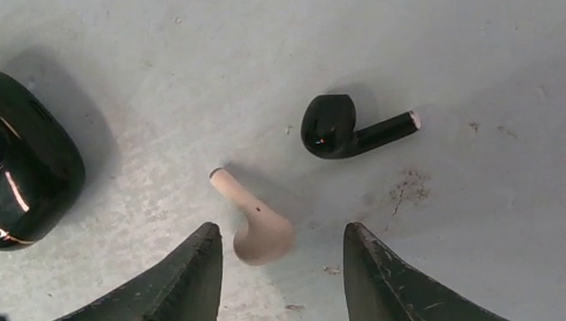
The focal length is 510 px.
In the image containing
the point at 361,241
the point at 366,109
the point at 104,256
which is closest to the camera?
the point at 361,241

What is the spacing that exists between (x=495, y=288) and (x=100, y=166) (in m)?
0.126

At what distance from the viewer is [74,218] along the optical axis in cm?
16.8

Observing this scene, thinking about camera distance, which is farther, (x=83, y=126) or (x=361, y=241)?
(x=83, y=126)

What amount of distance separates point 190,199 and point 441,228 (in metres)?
0.076

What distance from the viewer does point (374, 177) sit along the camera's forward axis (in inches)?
5.78

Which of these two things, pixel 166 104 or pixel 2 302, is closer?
pixel 166 104

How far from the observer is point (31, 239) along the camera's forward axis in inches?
6.06

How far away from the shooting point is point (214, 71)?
151mm

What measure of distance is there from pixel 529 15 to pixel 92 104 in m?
0.128

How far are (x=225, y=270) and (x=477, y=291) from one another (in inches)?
3.00

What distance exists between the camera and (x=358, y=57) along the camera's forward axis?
142 millimetres

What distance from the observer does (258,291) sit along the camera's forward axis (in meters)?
0.160

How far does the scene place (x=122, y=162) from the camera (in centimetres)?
16.1

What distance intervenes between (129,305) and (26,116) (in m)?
0.087

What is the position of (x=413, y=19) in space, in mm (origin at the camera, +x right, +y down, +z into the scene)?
(35, -38, 138)

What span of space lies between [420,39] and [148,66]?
0.080 metres

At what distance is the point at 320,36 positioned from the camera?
0.143 metres

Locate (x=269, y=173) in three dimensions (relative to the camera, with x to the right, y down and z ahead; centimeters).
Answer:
(-0.4, 0.4, 15.3)

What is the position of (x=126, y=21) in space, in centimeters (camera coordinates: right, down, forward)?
(-4.7, -4.1, 15.3)

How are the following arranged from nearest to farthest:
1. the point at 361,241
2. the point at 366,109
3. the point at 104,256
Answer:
the point at 361,241 → the point at 366,109 → the point at 104,256

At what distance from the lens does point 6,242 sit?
0.152 meters
